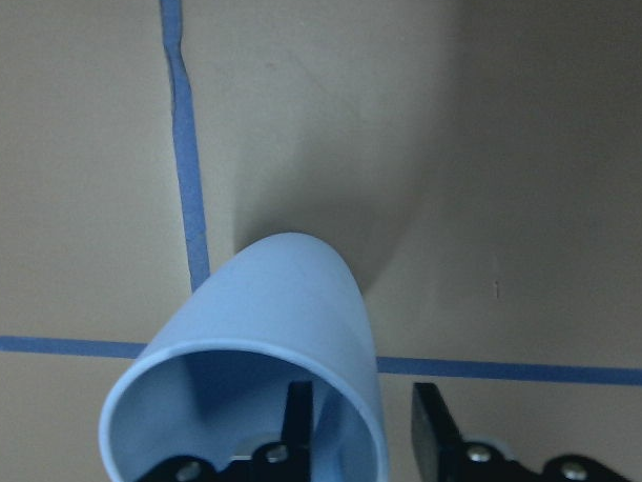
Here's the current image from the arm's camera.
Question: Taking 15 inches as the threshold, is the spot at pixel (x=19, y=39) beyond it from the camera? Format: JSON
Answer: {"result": false}

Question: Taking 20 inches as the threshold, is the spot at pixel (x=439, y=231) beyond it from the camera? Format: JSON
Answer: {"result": false}

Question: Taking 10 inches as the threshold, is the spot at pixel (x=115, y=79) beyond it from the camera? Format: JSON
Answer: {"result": false}

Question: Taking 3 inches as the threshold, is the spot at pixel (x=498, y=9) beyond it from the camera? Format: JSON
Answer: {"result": true}

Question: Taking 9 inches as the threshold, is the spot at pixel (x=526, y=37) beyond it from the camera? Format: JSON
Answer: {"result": false}

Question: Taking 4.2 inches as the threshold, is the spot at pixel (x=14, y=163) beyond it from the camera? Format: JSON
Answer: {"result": true}

